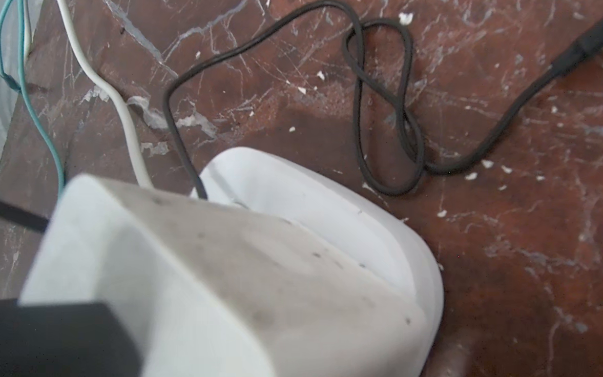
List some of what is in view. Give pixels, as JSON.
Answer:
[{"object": "white plug", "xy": [179, 302]}]

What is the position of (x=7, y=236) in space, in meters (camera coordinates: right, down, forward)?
(-0.289, 0.047, 0.405)

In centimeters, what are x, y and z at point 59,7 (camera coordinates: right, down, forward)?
(-24.3, -17.4, 41.9)

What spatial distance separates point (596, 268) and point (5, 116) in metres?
0.617

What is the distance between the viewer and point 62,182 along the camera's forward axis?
0.333 m

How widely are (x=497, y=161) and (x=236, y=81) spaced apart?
14.2cm

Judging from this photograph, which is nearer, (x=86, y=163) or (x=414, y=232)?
(x=414, y=232)

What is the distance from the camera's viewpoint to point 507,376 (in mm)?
89

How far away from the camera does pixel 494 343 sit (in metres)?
0.092

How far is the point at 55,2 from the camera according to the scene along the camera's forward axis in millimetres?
428

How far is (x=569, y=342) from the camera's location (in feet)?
0.263

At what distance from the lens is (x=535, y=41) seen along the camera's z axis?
0.099m

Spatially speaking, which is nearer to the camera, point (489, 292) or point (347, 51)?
point (489, 292)

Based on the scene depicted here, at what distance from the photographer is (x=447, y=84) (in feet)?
0.383

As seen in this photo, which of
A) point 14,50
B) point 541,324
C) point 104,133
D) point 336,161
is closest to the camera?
point 541,324

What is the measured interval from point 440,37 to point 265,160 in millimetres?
75

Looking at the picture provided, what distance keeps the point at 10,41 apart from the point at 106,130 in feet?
1.058

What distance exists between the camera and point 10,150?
1.468 ft
